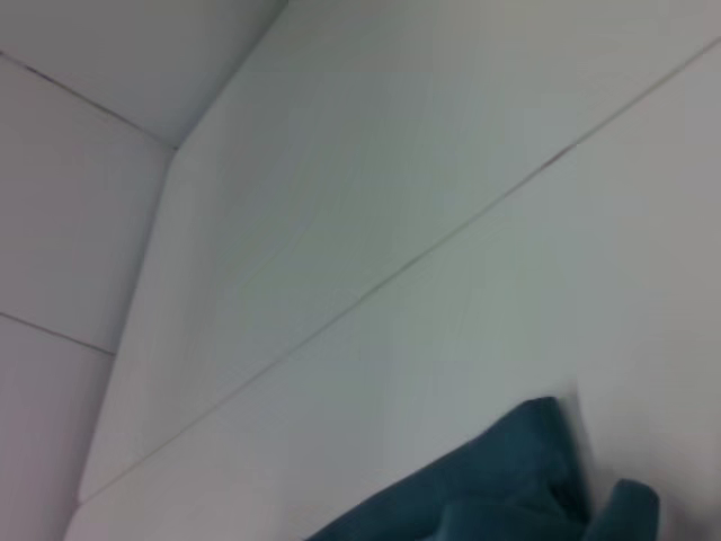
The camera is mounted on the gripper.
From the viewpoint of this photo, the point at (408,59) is 540 mm away.
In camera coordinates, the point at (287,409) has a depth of 464 mm.
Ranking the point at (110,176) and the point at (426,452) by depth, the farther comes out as the point at (110,176).
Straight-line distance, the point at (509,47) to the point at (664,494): 290 mm.
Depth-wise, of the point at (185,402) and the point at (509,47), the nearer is the point at (509,47).
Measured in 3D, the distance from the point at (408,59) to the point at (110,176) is 664 mm.
